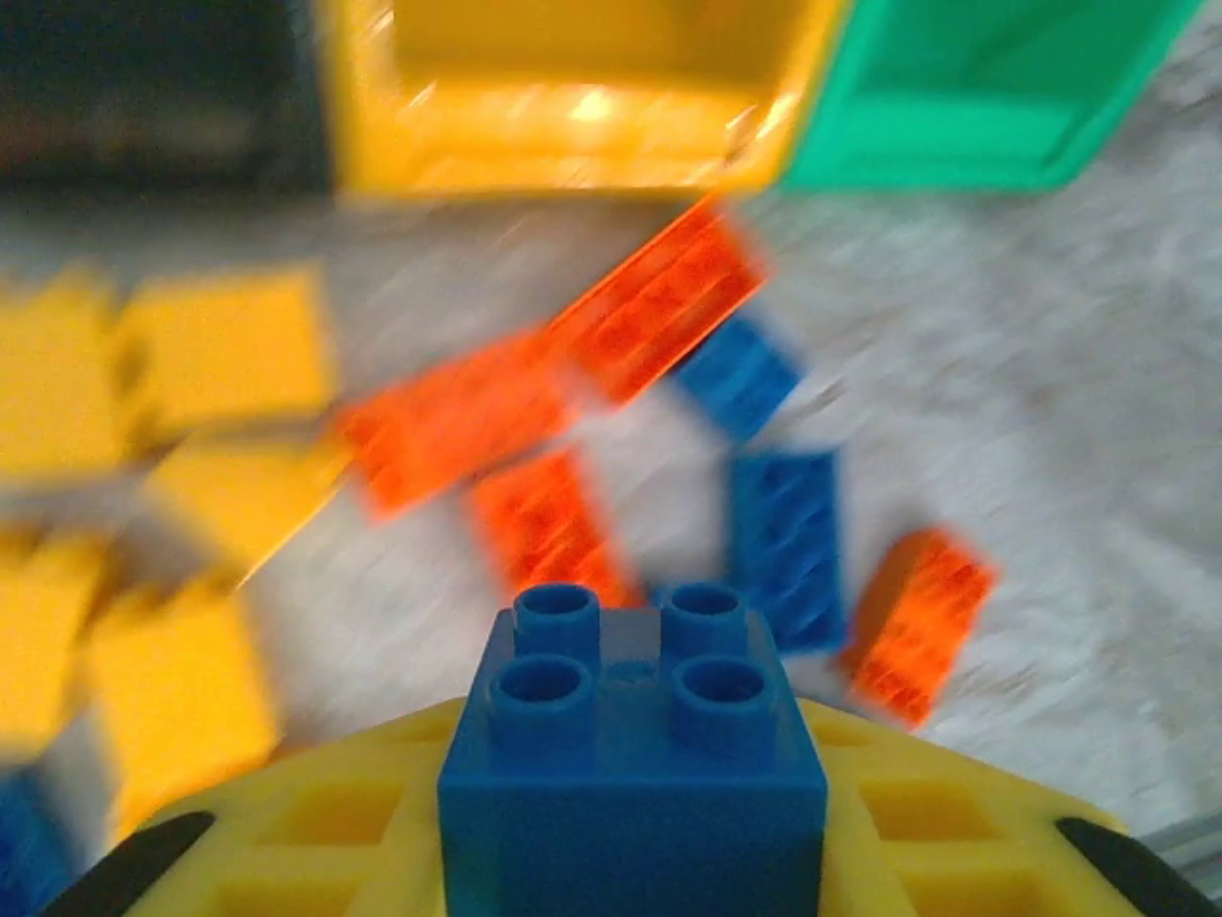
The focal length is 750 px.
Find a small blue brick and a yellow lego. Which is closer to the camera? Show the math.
Small blue brick: at (736, 373), depth ≈ 22.7 cm
Yellow lego: at (231, 352), depth ≈ 17.0 cm
Compare the depths: 17.0 < 22.7
Closer to the camera: yellow lego
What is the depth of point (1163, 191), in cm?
32.0
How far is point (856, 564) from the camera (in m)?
0.265
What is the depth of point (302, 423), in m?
0.190
